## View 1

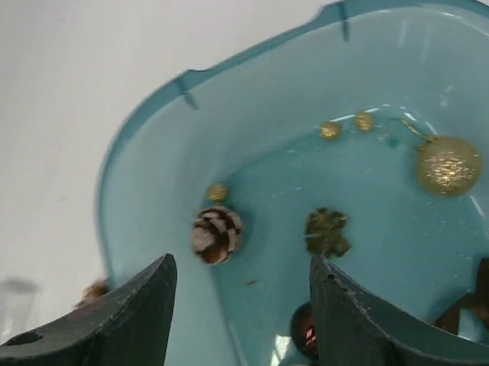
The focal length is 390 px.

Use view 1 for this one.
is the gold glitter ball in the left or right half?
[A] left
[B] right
[B]
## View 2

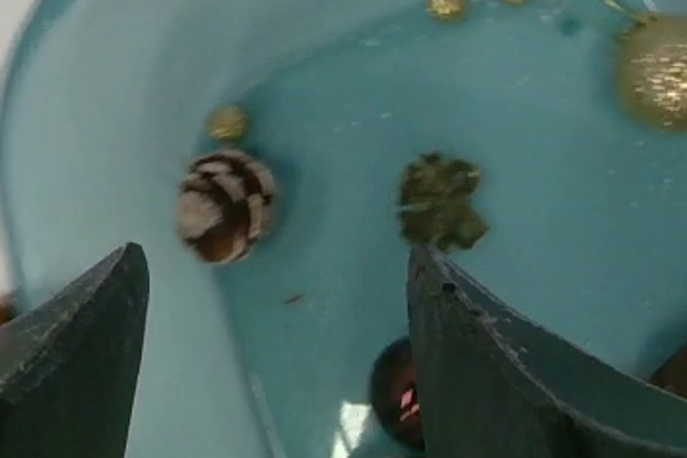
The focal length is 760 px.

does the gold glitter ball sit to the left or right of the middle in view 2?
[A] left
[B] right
[B]
